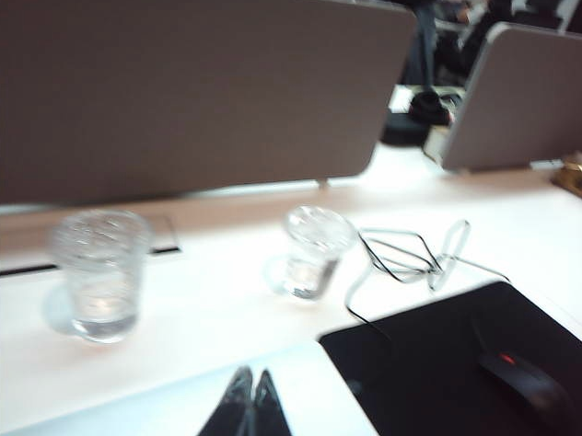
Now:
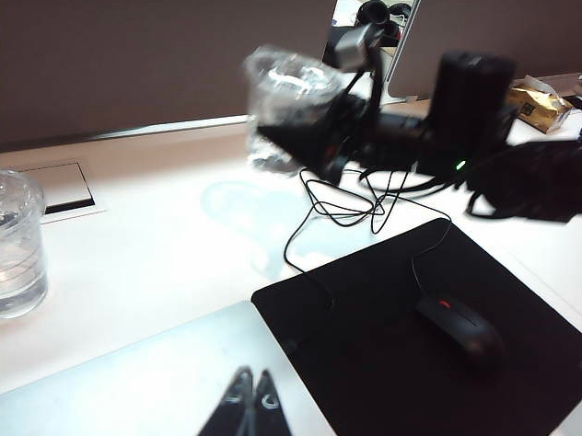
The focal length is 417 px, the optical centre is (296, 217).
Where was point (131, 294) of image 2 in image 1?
[210, 329]
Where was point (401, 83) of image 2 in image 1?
[454, 157]
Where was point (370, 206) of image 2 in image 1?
[429, 266]
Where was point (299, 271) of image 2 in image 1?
[363, 321]
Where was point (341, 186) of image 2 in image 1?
[399, 246]
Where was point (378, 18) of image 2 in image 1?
[429, 104]
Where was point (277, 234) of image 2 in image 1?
[340, 285]
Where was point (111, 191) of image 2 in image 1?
[195, 241]
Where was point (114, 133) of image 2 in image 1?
[199, 194]
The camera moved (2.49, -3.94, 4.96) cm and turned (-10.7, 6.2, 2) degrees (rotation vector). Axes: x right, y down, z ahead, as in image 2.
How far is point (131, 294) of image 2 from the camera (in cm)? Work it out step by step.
In image 1: (210, 329)
Lens distortion: small
With the camera's turn undone = (210, 329) rotated by (10.7, -6.2, -2) degrees = (168, 254)
Shift in y = 254 - 294 = -40 px
Pixels from centre = 254 - 217 = 37 px
Depth = (focal length × move down - pixels from centre × move ahead) / shift = (417 × (-3.94) - 37 × 4.96) / (-40) = (-1642.98 - 183.52) / (-40) = -1826.5 / (-40) = 45.7 cm
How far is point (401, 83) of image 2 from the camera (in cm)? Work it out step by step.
In image 1: (454, 157)
Lens distortion: small
With the camera's turn undone = (454, 157) rotated by (10.7, -6.2, -2) degrees = (407, 73)
Shift in y = 73 - 83 = -10 px
Pixels from centre = 73 - 217 = -144 px
Depth = (focal length × move down - pixels from centre × move ahead) / shift = (417 × (-3.94) - (-144) × 4.96) / (-10) = (-1642.98 - (-714.24)) / (-10) = -928.74 / (-10) = 92.9 cm
